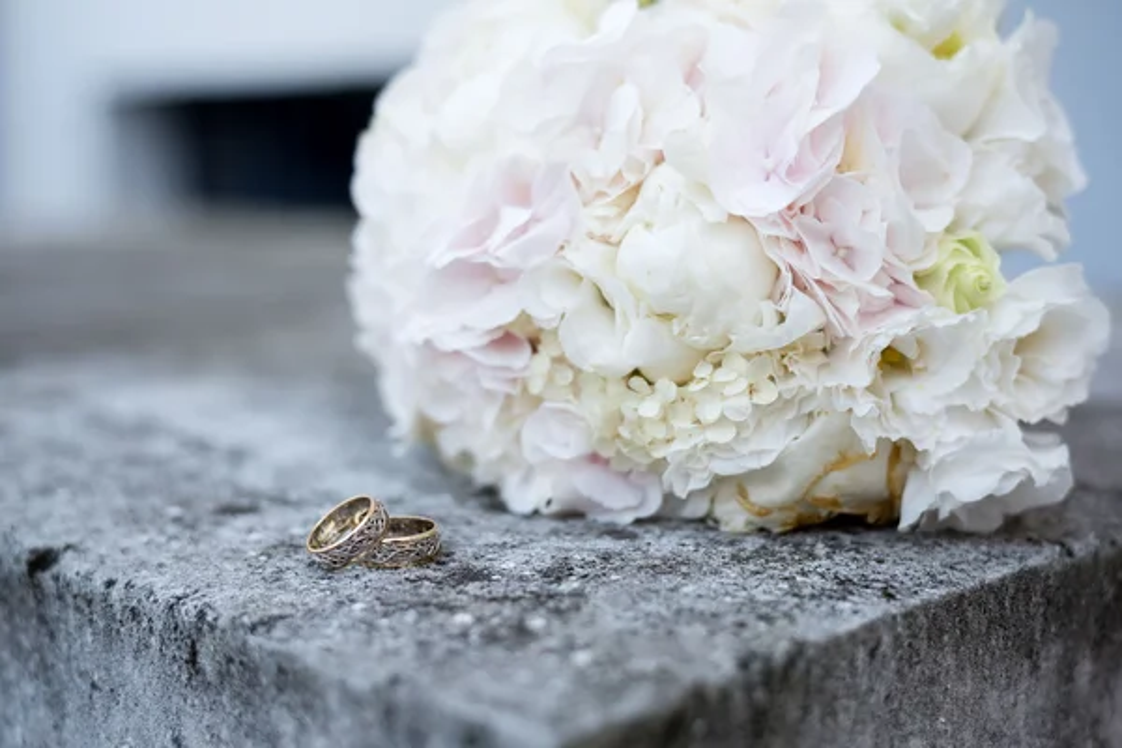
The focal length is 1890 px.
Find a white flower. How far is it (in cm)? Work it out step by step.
Location: (1023, 154)
Edges: (1018, 247), (1031, 19)
Apparent size = √((1031 − 1018)² + (247 − 19)²) = 228 px
True size ≈ 6.2 cm
Distance from the camera = focal length × true size / apparent size = 1890 × 6.2 / 228 = 51.4 cm
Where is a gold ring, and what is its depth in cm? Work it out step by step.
Location: (348, 532)
Edges: (313, 556), (384, 507)
Apparent size = √((384 − 313)² + (556 − 507)²) = 86 px
True size ≈ 2.3 cm
Distance from the camera = focal length × true size / apparent size = 1890 × 2.3 / 86 = 50.5 cm
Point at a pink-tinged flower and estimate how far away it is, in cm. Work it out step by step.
Location: (773, 113)
Edges: (720, 202), (825, 25)
Apparent size = √((825 − 720)² + (202 − 25)²) = 206 px
True size ≈ 5.3 cm
Distance from the camera = focal length × true size / apparent size = 1890 × 5.3 / 206 = 48.6 cm
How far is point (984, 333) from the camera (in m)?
0.493
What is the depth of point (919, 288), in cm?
49.8
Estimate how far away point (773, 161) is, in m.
0.489
